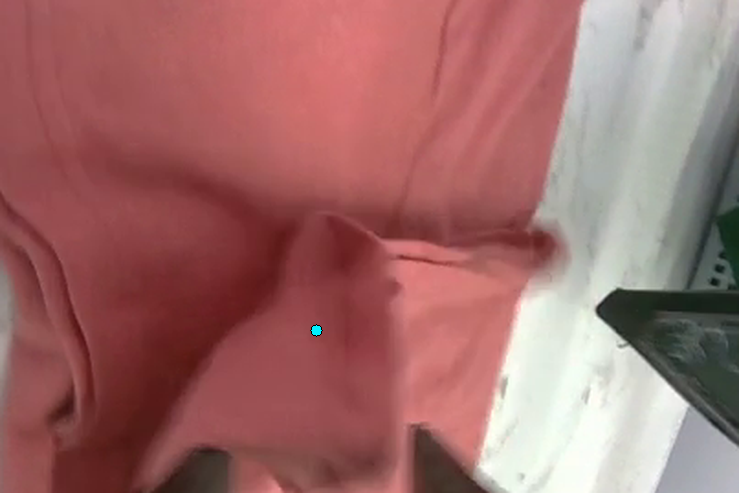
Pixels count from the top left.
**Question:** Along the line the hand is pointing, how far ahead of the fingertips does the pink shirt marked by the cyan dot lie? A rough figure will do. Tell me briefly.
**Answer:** About 0.06 m, forward only.

